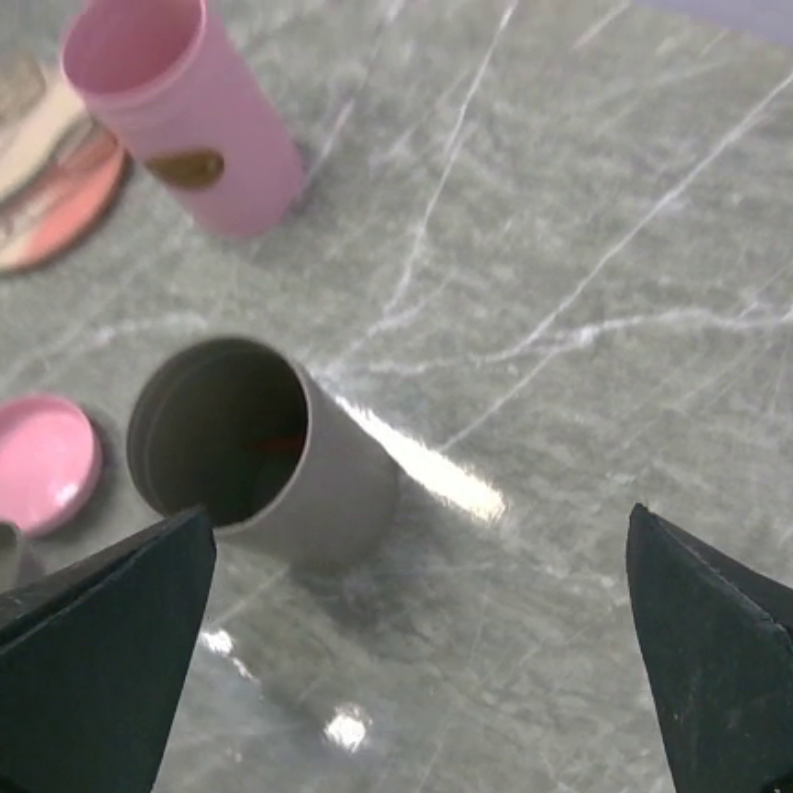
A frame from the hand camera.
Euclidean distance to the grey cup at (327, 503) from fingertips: 248 mm
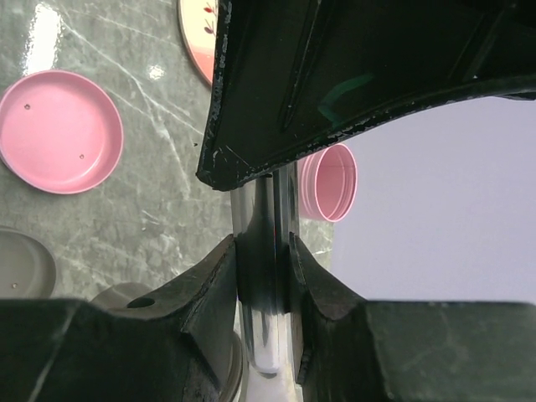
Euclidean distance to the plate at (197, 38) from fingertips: 370 mm
